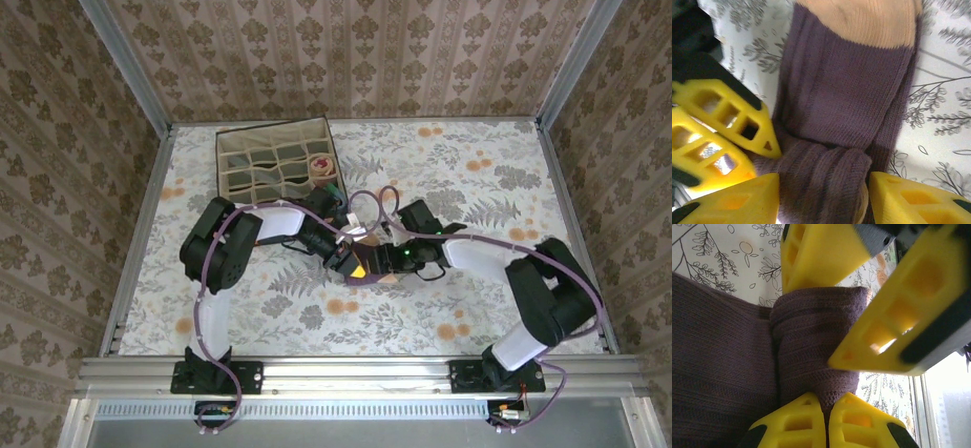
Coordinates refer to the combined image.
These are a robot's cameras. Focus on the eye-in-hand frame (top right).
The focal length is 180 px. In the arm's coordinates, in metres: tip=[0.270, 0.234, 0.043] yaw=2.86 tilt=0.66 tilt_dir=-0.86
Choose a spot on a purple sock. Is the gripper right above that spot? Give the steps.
Purple sock: at (849, 93)
Going straight down, the gripper lands at: (825, 181)
Offset right in the picture: about 0.004 m
Offset up in the picture: about 0.045 m
Picture right, in the arm's axes = (cos(yaw), sin(yaw)) = (cos(2.86), sin(2.86)) = (-0.961, 0.278)
Picture up, in the arm's axes = (-sin(yaw), cos(yaw)) = (-0.278, -0.961)
Move = offset right * picture right + offset up * picture up = 0.004 * (-0.961, 0.278) + 0.045 * (-0.278, -0.961) = (-0.016, -0.042) m
New position = tip + move = (0.270, 0.234) + (-0.016, -0.042) = (0.254, 0.192) m
Length of the move = sqrt((-0.016)^2 + (-0.042)^2) = 0.045 m
Lined up (within 0.02 m)? 0.045 >= 0.02, so no
